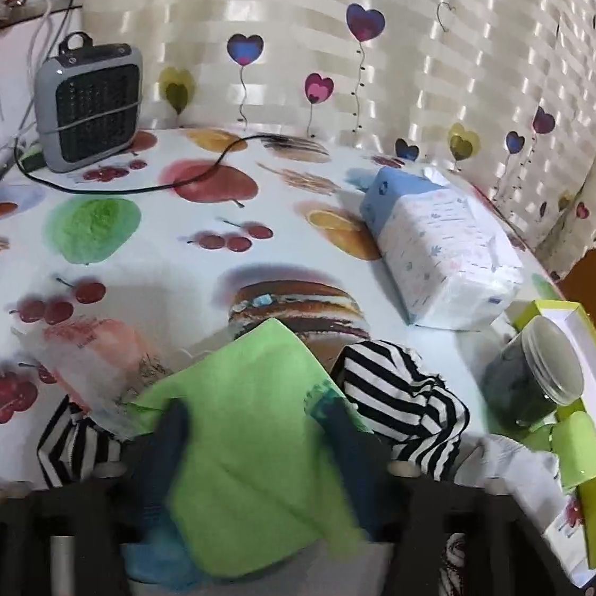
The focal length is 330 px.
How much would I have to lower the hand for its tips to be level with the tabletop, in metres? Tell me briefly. The tips are 0.035 m up.
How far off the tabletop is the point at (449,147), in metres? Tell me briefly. Its height is 0.041 m.
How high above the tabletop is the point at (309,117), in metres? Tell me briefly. Its height is 0.029 m.
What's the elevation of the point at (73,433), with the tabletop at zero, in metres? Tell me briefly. It's 0.024 m up.
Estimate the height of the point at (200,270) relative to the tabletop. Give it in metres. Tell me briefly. Its height is 0.000 m.
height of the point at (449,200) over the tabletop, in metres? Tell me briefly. It's 0.073 m up.
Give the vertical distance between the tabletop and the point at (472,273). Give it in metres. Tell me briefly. Its height is 0.060 m.
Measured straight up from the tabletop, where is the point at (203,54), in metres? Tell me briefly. Its height is 0.108 m.
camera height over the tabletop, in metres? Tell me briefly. The camera is at 0.158 m.
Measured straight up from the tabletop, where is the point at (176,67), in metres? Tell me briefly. Its height is 0.085 m.
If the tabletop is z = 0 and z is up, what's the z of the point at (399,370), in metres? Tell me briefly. It's 0.035 m up.
